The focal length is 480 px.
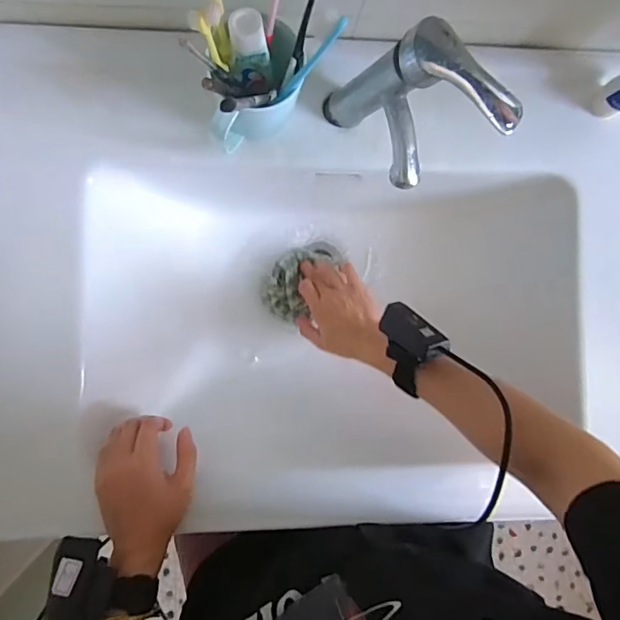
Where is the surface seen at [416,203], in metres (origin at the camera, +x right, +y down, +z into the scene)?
(0.130, -0.133, 0.596)

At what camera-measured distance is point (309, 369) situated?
63.8cm

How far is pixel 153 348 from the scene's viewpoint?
1.797 ft

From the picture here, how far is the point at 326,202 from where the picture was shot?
61.9 centimetres

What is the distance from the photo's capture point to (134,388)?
52.7cm

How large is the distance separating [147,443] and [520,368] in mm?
423

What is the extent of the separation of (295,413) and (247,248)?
0.723 feet

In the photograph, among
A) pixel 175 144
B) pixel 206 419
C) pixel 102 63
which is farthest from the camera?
pixel 206 419

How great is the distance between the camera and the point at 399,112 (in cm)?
40.7

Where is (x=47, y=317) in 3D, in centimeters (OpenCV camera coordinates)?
(-25.7, 0.6, 46.4)

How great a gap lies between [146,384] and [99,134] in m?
0.27

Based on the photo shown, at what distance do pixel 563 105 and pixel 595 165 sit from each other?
0.07m

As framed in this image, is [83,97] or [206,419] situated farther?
[206,419]

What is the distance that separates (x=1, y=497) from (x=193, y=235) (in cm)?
32.3

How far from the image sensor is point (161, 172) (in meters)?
0.52

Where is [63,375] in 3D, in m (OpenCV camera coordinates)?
(-0.242, 0.063, 0.468)

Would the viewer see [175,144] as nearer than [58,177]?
No

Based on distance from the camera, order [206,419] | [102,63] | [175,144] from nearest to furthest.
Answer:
[102,63] → [175,144] → [206,419]

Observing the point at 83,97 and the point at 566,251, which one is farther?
the point at 566,251

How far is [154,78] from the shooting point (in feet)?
1.56

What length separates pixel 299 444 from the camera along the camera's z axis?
0.62 m

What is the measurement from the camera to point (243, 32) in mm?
361

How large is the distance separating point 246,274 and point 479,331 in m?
0.30
